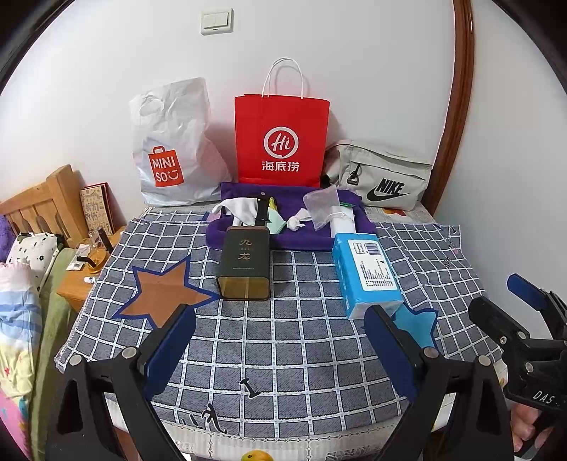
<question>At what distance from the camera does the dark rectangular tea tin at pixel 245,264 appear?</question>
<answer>12.7 in from the camera.</answer>
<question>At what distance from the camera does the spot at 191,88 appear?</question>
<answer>13.2 in from the camera.</answer>
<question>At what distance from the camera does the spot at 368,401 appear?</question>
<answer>8.9 in from the camera.</answer>
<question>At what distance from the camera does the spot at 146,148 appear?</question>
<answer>15.8 in from the camera.</answer>
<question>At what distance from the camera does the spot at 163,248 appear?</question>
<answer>16.6 in from the camera.</answer>
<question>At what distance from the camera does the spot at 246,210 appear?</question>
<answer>17.7 in from the camera.</answer>
